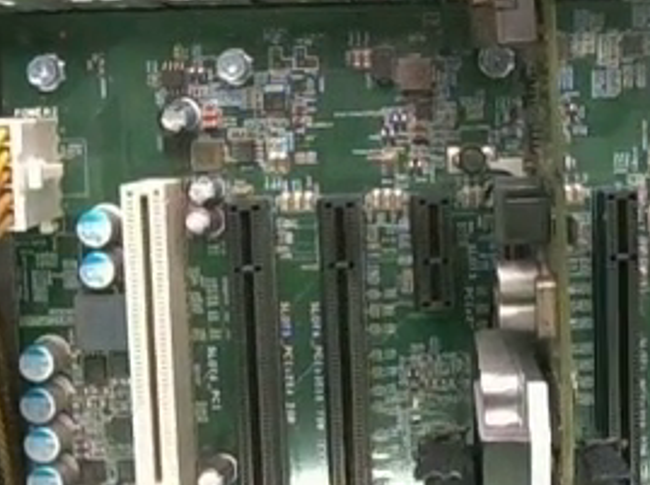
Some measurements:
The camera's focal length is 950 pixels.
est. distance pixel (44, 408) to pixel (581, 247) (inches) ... 4.9
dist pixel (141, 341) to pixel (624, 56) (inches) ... 4.8
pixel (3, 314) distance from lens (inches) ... 8.7
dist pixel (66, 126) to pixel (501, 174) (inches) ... 3.8
